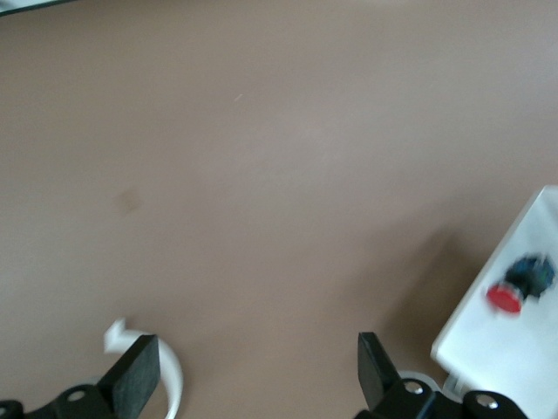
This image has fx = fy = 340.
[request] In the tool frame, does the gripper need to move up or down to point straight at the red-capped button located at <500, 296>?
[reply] down
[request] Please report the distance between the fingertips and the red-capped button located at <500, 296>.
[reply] 14.1in
